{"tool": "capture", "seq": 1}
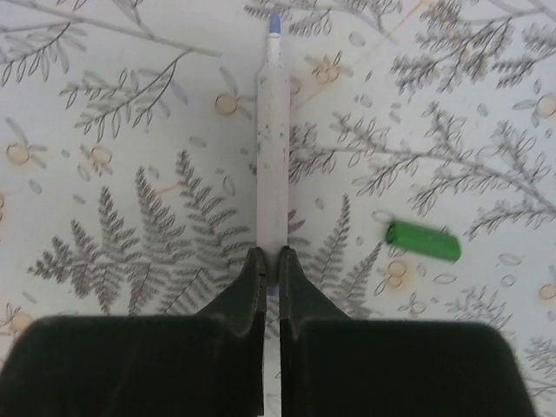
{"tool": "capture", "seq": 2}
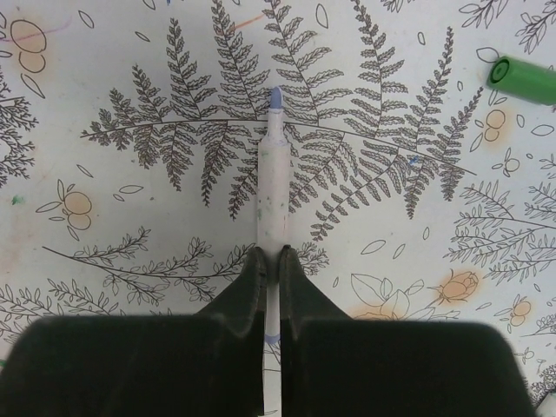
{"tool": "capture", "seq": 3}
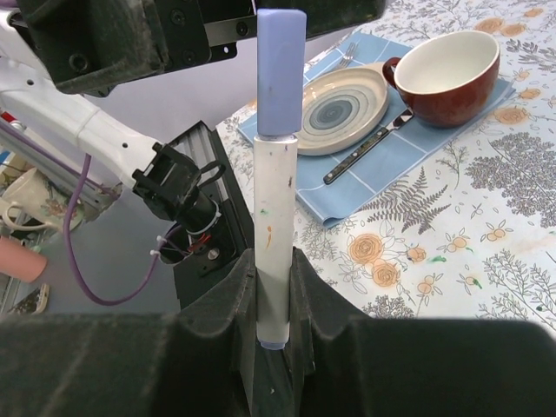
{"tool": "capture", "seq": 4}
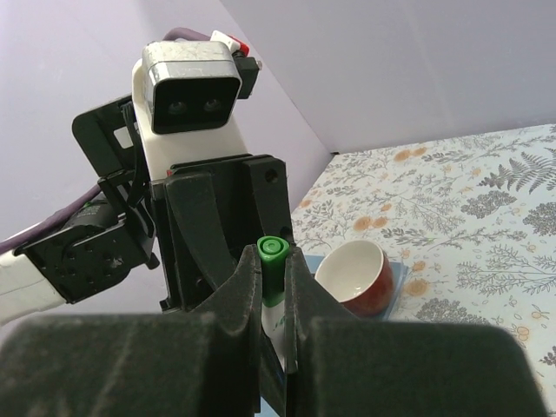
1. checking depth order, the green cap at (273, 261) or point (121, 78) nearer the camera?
the green cap at (273, 261)
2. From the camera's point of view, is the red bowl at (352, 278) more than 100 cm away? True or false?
false
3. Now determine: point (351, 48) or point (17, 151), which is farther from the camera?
point (351, 48)
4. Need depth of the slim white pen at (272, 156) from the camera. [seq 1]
13.5 cm
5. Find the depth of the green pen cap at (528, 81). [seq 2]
13.2 cm
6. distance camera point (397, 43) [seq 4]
62.5 cm
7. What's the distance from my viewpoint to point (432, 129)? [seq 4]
72.2 cm
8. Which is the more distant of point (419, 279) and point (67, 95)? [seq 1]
point (419, 279)
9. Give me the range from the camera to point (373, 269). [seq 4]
50.9 cm
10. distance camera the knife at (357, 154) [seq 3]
47.8 cm
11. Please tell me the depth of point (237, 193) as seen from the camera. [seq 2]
14.3 cm
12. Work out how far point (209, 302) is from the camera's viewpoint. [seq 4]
8.7 cm
